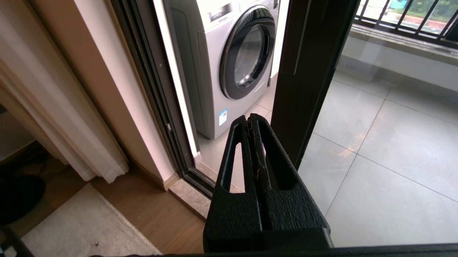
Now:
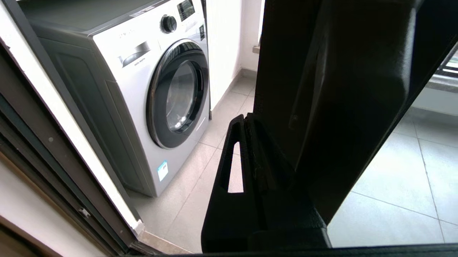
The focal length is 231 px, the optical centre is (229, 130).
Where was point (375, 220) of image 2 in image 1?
[411, 201]
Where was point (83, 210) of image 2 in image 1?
[168, 124]
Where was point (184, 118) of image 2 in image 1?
[247, 76]
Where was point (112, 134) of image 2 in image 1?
[191, 78]
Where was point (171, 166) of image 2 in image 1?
[229, 116]
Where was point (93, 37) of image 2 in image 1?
out of view
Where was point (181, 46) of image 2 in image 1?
[256, 11]
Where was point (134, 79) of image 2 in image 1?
[216, 32]
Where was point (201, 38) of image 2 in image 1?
[274, 7]
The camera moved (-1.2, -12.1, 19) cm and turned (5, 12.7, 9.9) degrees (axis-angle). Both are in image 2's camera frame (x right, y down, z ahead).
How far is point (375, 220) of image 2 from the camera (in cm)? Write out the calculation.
Match in image 1: (411, 201)
Lens distortion: small
Without the rotation = (411, 201) rotated by (-5, -12.7, -9.9) degrees = (352, 187)
Shift in y = 187 - 220 = -33 px
Pixels from centre = 187 - 130 = 57 px
Depth = (focal length * move down - pixels from centre * move ahead) / shift = (231 * (-12.1) - 57 * 19) / (-33) = (-2795.1 - 1083) / (-33) = -3878.1 / (-33) = 117.5 cm
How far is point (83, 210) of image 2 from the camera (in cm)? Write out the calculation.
Match in image 1: (168, 124)
Lens distortion: small
Without the rotation = (168, 124) rotated by (-5, -12.7, -9.9) degrees = (110, 161)
Shift in y = 161 - 210 = -49 px
Pixels from centre = 161 - 130 = 31 px
Depth = (focal length * move down - pixels from centre * move ahead) / shift = (231 * (-12.1) - 31 * 19) / (-49) = (-2795.1 - 589) / (-49) = -3384.1 / (-49) = 69.1 cm
